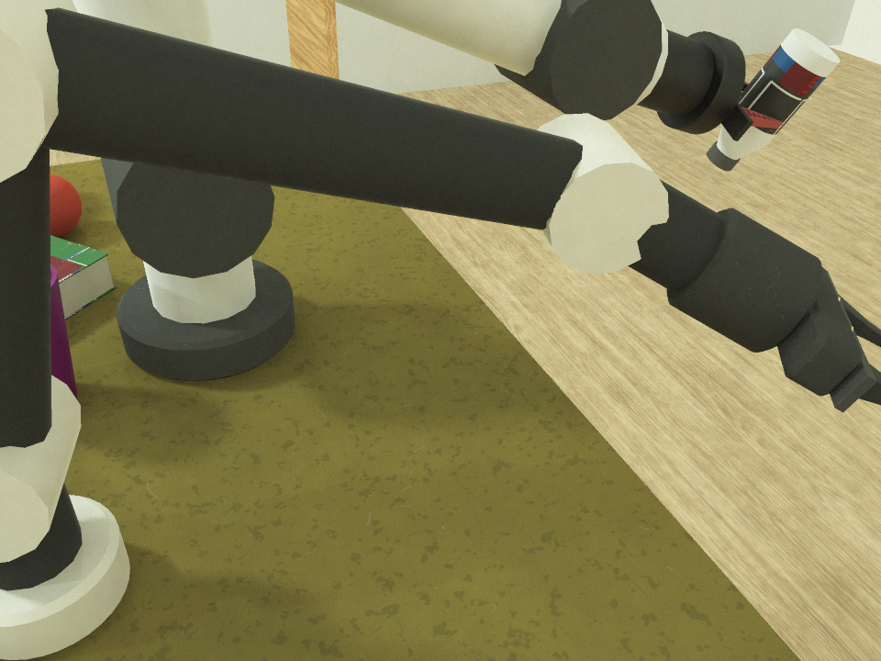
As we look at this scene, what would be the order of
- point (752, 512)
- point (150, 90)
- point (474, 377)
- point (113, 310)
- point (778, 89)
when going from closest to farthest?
point (150, 90), point (474, 377), point (113, 310), point (778, 89), point (752, 512)

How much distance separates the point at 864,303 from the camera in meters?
2.440

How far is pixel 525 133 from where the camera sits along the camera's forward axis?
0.384 meters

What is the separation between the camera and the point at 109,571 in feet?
1.321

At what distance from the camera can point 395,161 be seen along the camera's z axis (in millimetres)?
338

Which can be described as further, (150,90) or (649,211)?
(649,211)

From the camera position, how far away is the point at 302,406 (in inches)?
21.84

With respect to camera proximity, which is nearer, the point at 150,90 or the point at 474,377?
the point at 150,90

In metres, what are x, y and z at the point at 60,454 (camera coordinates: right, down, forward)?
(-0.177, 0.058, 0.367)

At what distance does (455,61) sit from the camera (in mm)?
3985

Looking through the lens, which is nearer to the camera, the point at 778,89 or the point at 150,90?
the point at 150,90

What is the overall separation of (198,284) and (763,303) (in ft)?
1.213

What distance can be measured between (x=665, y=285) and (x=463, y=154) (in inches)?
5.81

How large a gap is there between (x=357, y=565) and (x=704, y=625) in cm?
19.0

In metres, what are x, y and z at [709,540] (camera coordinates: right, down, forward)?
(0.570, 0.444, 1.665)

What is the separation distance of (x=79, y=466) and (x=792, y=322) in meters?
0.434

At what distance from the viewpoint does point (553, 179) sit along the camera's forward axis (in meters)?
0.387

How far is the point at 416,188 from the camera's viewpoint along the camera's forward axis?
35.2 centimetres

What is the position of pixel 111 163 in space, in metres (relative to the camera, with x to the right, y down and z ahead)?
(-0.214, -0.108, 0.511)

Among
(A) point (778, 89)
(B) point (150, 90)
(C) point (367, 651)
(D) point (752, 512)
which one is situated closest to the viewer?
(B) point (150, 90)

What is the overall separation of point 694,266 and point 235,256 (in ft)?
0.986

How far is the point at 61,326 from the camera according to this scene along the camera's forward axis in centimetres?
51.8

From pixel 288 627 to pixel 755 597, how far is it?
1.388 metres
